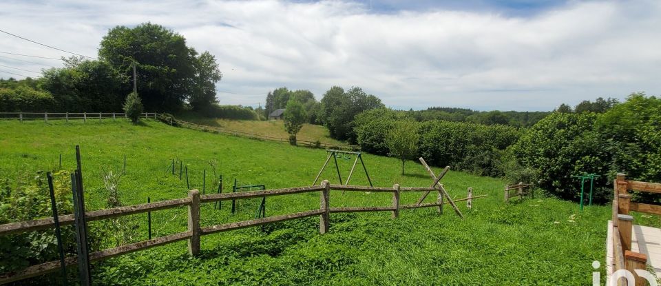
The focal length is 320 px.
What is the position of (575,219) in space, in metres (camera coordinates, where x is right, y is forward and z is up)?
(8.51, 11.08, -2.66)

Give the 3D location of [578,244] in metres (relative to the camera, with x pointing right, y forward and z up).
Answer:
(5.46, 7.04, -2.25)

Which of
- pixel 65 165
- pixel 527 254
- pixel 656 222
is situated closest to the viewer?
pixel 527 254

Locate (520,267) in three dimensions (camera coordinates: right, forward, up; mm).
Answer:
(3304, 5531, -2151)

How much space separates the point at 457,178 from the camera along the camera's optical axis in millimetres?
28750

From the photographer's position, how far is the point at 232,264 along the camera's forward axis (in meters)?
5.22

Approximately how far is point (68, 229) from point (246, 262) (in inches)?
99.0

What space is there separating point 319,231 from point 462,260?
10.0 ft

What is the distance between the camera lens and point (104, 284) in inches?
173

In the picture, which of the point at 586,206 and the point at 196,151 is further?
the point at 196,151

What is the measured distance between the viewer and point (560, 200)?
17500 millimetres

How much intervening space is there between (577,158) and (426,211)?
12753mm

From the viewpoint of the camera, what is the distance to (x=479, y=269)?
5457mm

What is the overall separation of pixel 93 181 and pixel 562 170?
23.8m

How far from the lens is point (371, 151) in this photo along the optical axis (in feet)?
144

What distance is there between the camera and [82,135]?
2356 cm

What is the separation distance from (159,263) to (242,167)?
15.6 meters

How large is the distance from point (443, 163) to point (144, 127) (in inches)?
1261

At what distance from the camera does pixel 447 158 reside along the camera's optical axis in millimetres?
36094

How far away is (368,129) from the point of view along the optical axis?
44188 mm

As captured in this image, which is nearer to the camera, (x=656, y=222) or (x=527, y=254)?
(x=527, y=254)

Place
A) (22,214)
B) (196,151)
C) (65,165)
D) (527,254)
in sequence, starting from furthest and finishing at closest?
1. (196,151)
2. (65,165)
3. (527,254)
4. (22,214)

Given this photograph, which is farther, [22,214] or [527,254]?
[527,254]
